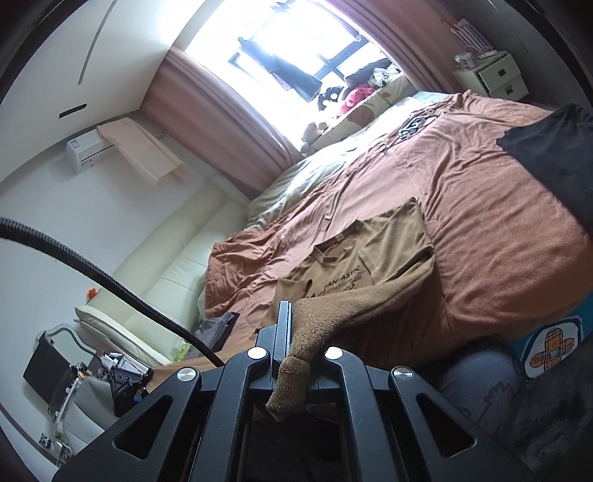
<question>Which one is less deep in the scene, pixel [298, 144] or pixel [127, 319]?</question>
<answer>pixel [127, 319]</answer>
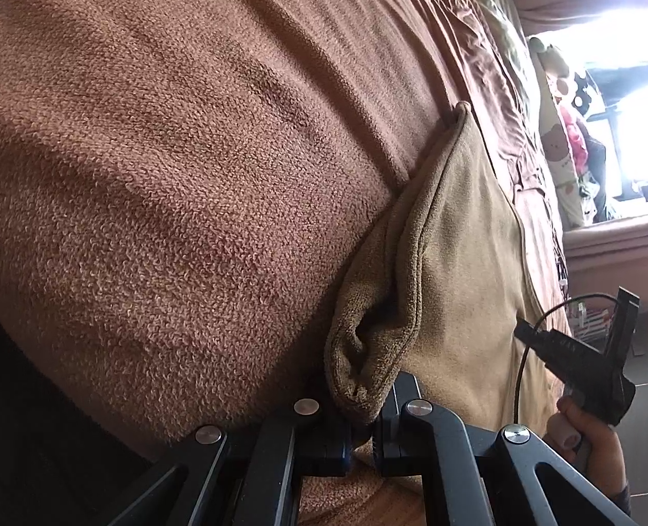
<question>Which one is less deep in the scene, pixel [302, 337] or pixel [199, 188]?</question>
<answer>pixel [199, 188]</answer>
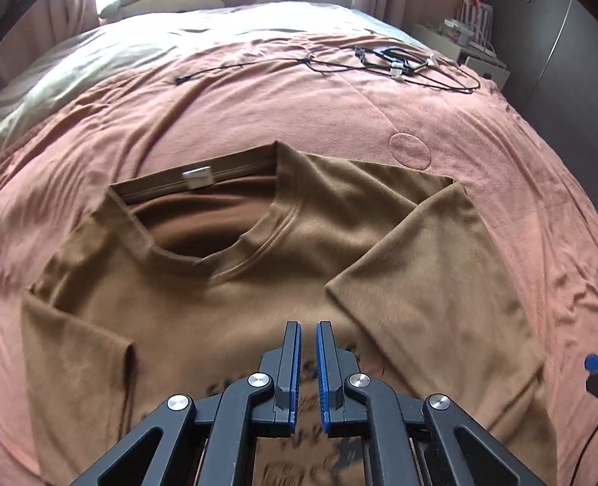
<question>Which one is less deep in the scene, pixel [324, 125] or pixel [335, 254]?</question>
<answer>pixel [335, 254]</answer>
